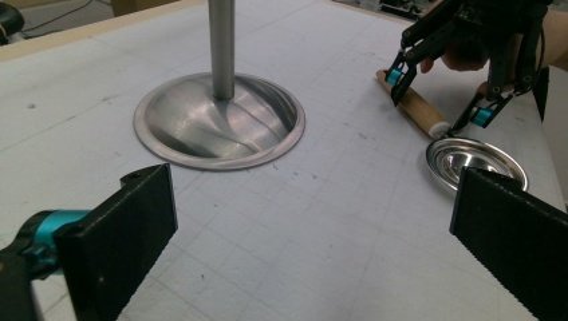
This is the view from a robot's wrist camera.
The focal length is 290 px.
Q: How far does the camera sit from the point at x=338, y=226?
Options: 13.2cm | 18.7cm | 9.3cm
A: 18.7cm
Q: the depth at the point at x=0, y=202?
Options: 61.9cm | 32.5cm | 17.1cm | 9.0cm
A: 17.1cm
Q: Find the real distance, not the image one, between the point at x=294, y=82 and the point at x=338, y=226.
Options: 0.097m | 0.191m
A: 0.191m
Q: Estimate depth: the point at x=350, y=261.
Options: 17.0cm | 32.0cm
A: 17.0cm
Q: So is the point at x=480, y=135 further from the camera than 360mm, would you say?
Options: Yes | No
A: No
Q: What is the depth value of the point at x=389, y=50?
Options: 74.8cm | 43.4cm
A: 43.4cm
